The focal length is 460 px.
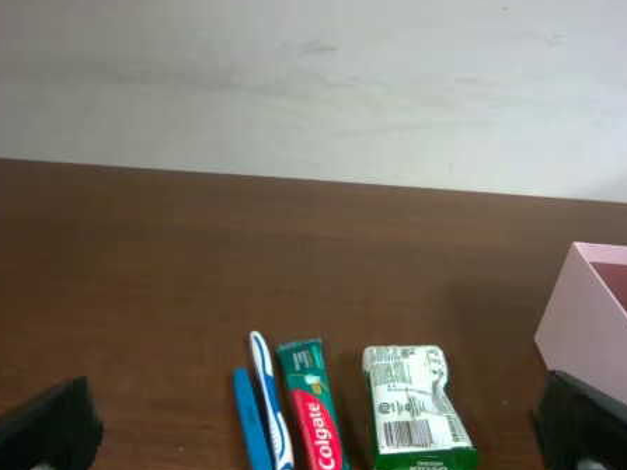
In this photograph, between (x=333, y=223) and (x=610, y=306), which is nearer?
(x=610, y=306)

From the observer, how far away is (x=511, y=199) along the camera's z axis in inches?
23.99

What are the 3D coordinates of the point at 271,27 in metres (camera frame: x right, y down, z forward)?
(-0.050, -0.249, 0.546)

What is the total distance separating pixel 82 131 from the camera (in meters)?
0.631

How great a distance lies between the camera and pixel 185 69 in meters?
0.579

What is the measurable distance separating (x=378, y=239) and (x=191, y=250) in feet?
0.647

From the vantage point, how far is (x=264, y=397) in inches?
11.55

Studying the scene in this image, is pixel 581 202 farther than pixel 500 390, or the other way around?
pixel 581 202

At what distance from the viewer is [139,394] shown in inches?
11.96

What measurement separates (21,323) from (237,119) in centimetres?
35.5

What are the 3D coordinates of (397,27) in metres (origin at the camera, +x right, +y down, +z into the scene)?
(0.099, -0.244, 0.533)

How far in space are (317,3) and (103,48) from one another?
0.904 feet

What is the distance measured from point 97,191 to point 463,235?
17.74 inches

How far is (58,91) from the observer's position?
1.990 feet

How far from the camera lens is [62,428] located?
83mm

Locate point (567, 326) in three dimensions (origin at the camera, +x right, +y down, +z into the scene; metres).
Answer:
(0.179, 0.064, 0.315)

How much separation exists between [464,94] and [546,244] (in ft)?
0.685

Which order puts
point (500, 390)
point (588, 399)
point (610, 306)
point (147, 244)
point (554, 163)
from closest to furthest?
1. point (588, 399)
2. point (610, 306)
3. point (500, 390)
4. point (147, 244)
5. point (554, 163)

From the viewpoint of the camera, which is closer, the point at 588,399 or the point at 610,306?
the point at 588,399

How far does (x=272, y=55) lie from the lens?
1.840ft

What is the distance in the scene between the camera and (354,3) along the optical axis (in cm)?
52.5

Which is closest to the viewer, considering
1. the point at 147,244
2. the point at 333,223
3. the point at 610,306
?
the point at 610,306

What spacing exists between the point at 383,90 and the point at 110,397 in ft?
1.487
